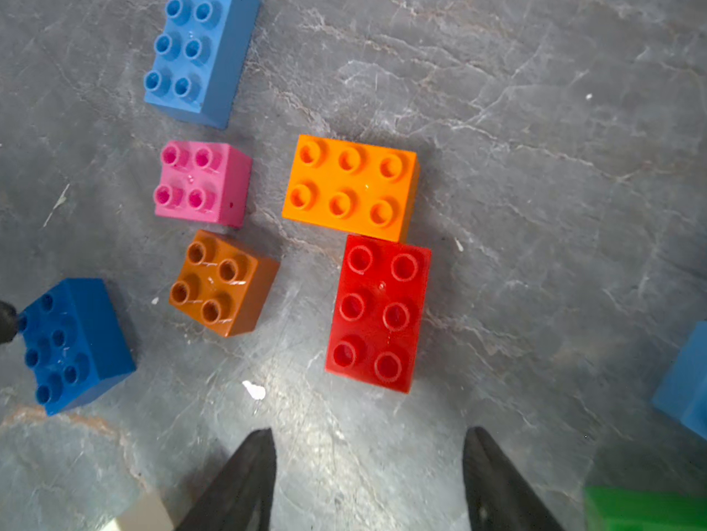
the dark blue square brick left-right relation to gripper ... Left.
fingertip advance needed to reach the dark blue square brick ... 6 cm.
